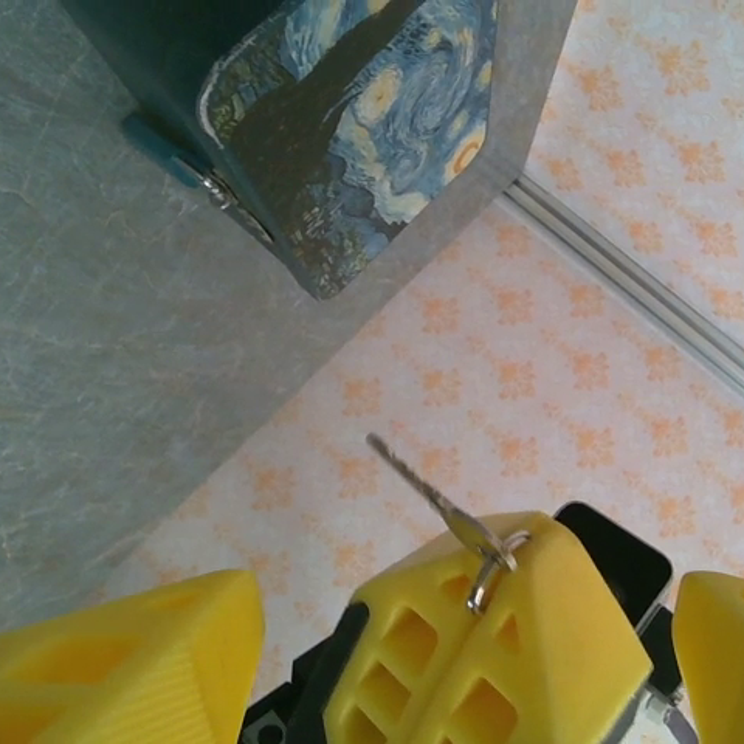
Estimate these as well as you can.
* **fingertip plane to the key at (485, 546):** 1.0 centimetres
